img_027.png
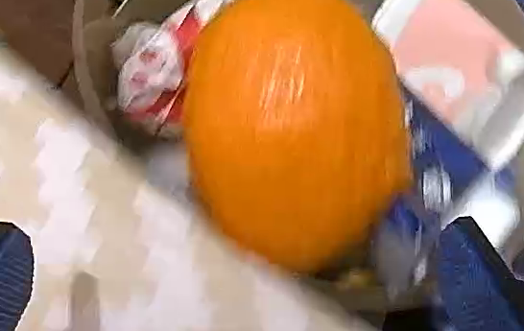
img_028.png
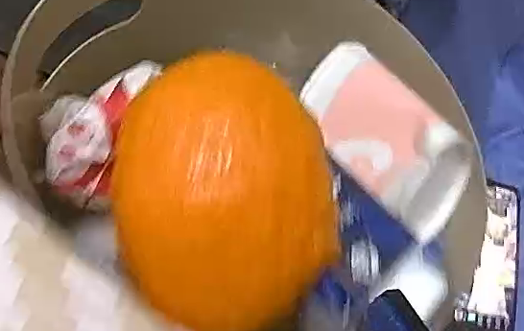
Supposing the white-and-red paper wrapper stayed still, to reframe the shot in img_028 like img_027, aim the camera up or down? down
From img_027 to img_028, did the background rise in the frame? no
